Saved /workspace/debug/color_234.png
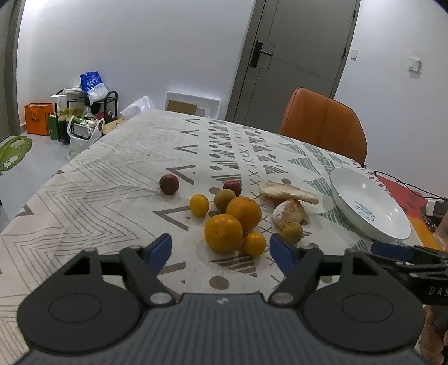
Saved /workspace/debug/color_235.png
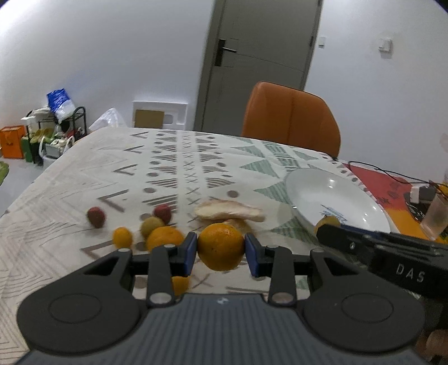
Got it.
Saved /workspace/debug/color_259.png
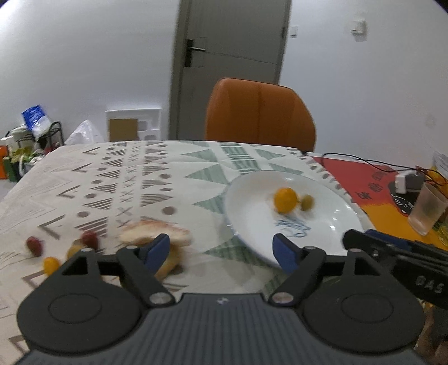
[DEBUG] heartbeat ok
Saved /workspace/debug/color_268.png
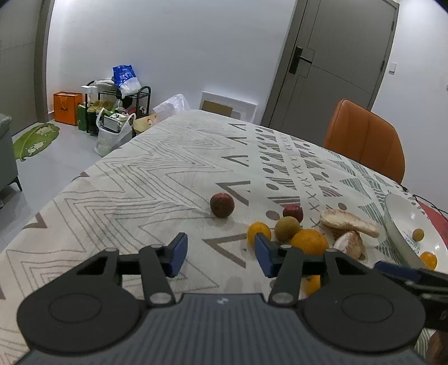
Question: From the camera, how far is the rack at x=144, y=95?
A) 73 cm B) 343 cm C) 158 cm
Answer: C

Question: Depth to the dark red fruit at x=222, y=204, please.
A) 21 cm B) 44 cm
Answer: A

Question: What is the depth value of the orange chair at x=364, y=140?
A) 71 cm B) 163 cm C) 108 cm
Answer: A

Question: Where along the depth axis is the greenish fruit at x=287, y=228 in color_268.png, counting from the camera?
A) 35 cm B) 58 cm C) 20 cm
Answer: C

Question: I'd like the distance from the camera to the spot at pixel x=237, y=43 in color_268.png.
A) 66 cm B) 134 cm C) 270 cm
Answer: B

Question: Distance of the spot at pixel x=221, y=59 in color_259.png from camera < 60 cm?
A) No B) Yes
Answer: A

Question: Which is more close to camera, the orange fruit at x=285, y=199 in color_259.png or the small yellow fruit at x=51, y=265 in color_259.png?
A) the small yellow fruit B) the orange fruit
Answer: A

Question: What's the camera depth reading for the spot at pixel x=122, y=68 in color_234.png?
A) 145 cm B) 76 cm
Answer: A

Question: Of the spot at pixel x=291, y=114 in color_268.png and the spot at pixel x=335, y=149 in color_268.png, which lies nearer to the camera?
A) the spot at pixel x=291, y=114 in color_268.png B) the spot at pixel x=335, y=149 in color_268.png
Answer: B

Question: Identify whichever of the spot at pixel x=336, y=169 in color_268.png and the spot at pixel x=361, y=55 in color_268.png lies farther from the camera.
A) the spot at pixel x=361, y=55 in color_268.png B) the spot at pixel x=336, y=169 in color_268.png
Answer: A

